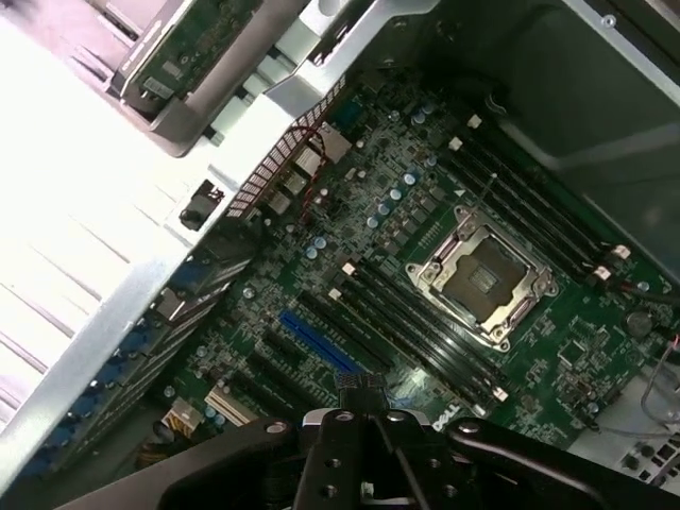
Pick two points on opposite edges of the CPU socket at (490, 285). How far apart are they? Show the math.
Actual size ≈ 8.3 cm
Endpoints: (442, 244), (525, 314)
Size in the image = √((525 − 442)² + (314 − 244)²) = 109 px
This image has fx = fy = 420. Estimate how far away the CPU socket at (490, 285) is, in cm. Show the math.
Depth = focal length × actual size / size in the image = 420 × 8.3 / 109 = 32.0 cm
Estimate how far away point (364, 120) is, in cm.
30.9
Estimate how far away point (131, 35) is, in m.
0.300
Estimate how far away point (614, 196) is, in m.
0.279
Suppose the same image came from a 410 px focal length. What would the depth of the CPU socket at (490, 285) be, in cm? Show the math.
Depth = focal length × actual size / size in the image = 410 × 8.3 / 109 = 31.2 cm
